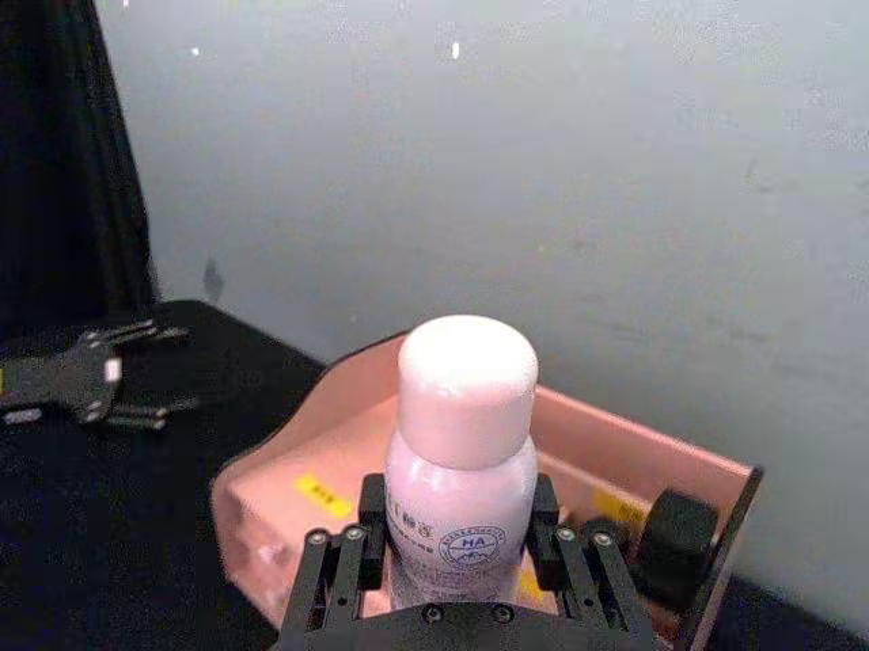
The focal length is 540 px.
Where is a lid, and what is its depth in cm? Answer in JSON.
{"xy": [466, 366], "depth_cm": 11.7}
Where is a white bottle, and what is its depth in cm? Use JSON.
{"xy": [463, 457], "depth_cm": 12.2}
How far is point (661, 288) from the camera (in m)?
0.385
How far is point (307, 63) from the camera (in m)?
0.565
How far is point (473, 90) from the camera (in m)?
0.441
